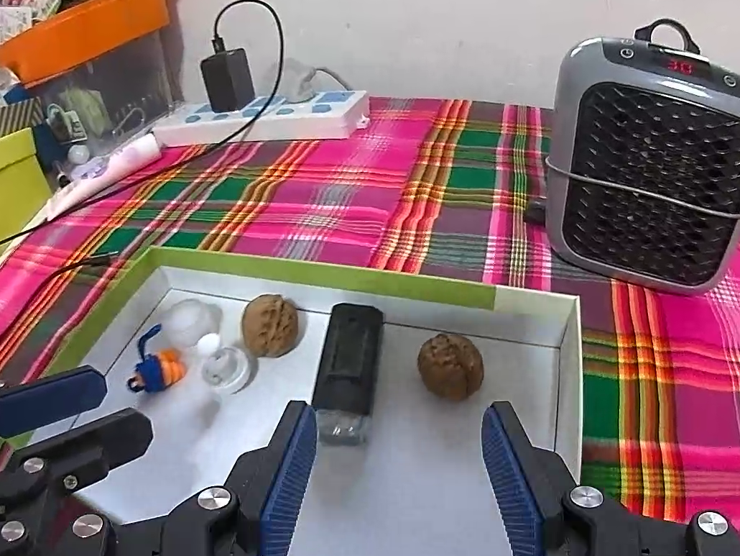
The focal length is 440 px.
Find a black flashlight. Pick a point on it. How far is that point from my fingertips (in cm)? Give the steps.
Where the fingertips would meet: pixel (399, 423), depth ≈ 12.9 cm
Black flashlight: pixel (352, 365), depth ≈ 18.2 cm
Ahead = object depth - fingertip depth = 18.2 - 12.9 = 5.3 cm
Right of the fingertips ≈ -1.9 cm
Down from the fingertips ≈ -1.0 cm
Total distance = √(ahead² + right² + down²) = √(5.3² + (-1.9)² + (-1.0)²) = 5.7 cm
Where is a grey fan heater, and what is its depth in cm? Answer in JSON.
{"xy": [654, 163], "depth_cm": 17.7}
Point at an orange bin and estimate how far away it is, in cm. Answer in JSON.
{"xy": [90, 23], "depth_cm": 35.7}
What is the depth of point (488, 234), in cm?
27.5
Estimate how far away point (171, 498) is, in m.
0.162
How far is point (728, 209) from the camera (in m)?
0.170
